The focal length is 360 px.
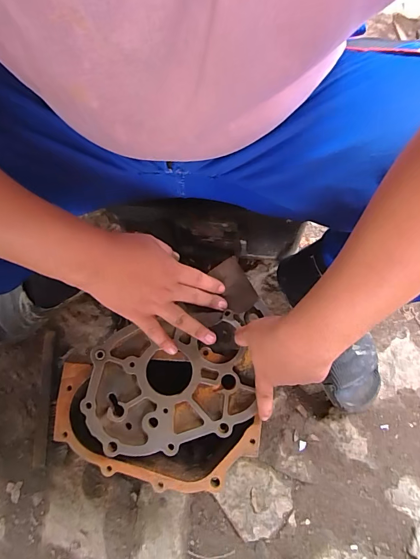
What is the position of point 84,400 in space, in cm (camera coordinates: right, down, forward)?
(-16.2, 15.7, 47.3)

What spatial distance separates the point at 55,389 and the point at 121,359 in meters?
0.312

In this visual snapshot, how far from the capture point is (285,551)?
2.076 ft

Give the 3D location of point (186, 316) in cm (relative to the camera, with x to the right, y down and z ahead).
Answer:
(-2.9, 4.6, 45.1)

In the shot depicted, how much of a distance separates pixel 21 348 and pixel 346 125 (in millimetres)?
721

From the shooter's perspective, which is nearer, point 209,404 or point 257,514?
point 209,404

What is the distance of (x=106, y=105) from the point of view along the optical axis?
297mm

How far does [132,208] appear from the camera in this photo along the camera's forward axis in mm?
596

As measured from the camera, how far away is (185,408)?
48.0 centimetres

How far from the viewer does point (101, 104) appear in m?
0.296

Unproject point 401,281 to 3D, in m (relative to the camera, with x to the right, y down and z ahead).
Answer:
(0.149, 0.002, 0.283)

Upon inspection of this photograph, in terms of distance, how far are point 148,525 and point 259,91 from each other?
0.692 meters

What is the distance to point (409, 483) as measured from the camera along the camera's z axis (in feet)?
2.171

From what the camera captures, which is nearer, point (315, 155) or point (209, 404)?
point (315, 155)

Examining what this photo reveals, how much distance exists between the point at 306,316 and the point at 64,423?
361mm

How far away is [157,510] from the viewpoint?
2.102ft

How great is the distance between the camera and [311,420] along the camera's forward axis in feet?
2.302

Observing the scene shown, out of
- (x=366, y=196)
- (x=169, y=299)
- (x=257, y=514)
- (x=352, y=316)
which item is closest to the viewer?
(x=352, y=316)

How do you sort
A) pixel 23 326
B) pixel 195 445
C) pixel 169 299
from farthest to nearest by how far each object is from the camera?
pixel 23 326 > pixel 195 445 > pixel 169 299

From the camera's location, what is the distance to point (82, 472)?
67.4 centimetres

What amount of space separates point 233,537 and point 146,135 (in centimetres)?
66.7

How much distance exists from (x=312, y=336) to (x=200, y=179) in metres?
0.249

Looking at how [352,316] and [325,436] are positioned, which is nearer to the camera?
[352,316]
